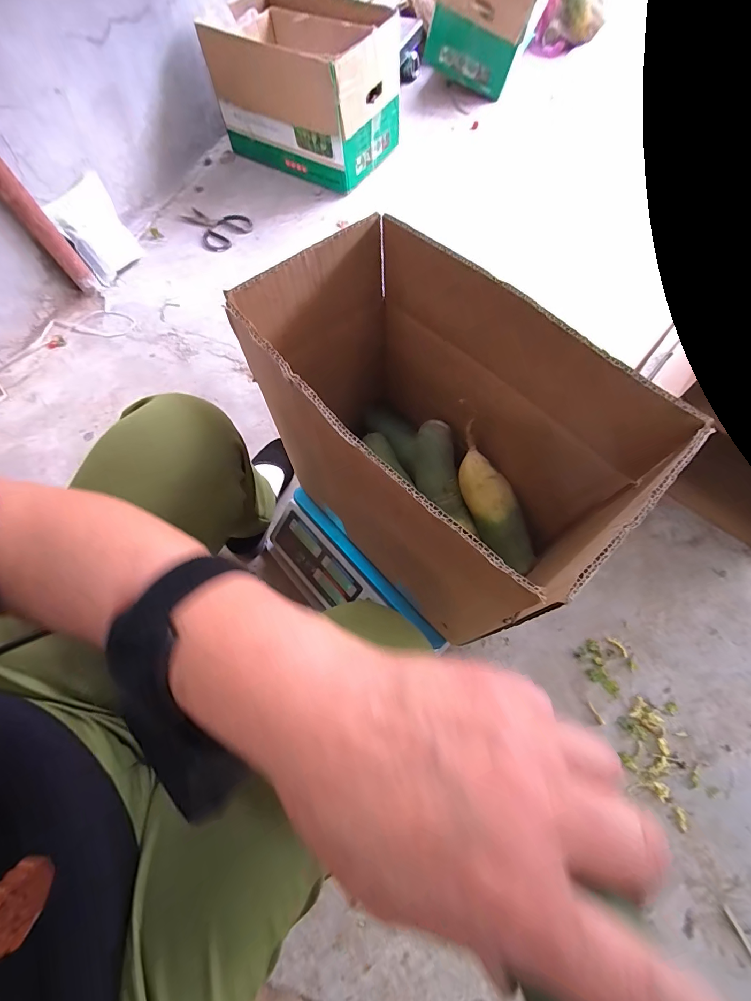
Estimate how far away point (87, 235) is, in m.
1.052
